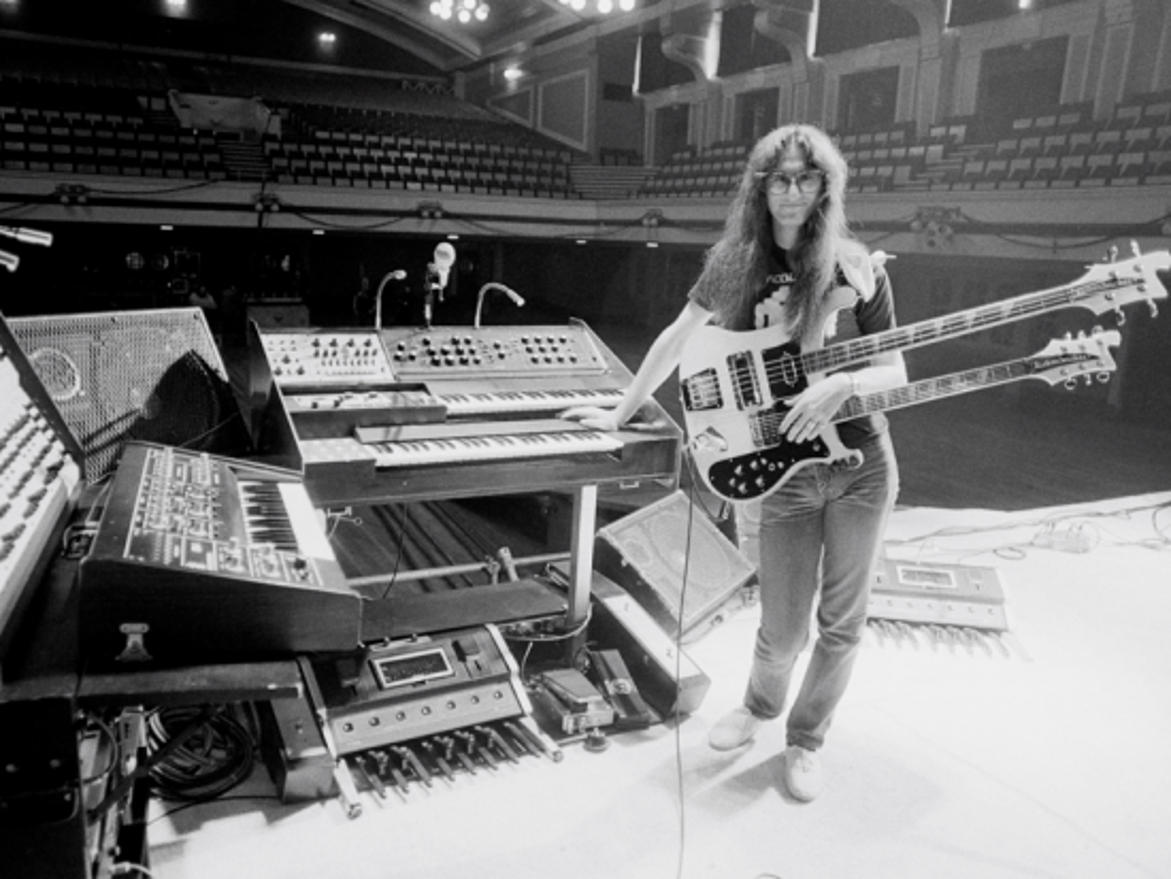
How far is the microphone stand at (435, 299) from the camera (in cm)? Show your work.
Edges: (432, 262), (430, 328)
Physical span parallel to the image plane ≈ 21.6 cm
Apparent span = sqrt((432 - 430)^2 + (328 - 262)^2) = 66 px
Focal length ≈ 880 px
Depth = focal length * physical span / apparent span = 880 * 21.6 / 66 = 288.0 cm
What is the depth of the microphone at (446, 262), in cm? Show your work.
Edges: (444, 241), (444, 288)
Physical span parallel to the image plane ≈ 14.3 cm
Apparent span = 288 - 241 = 47 px
Depth = focal length * physical span / apparent span = 880 * 14.3 / 47 = 267.7 cm
